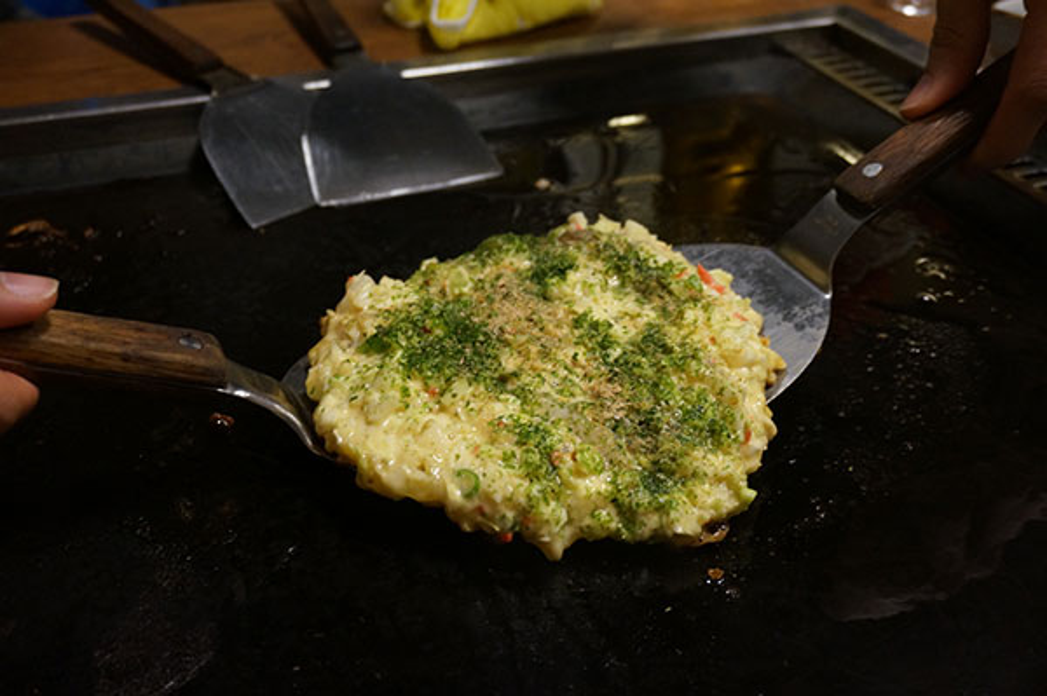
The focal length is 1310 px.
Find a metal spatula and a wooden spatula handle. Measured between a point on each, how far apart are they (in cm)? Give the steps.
Metal spatula: at (840, 218), depth ≈ 53.7 cm
Wooden spatula handle: at (925, 143), depth ≈ 52.6 cm
Offset across the image ≈ 4.3 cm
Depth offset = 53.7 - 52.6 = 1.1 cm
Total distance = √(offset across the image² + depth offset²) = √(4.3² + 1.1²) = 4.4 cm
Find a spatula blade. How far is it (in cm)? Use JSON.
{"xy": [388, 140], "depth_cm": 64.0}
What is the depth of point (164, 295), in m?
0.568
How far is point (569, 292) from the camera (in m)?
0.507
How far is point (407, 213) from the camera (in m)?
0.617
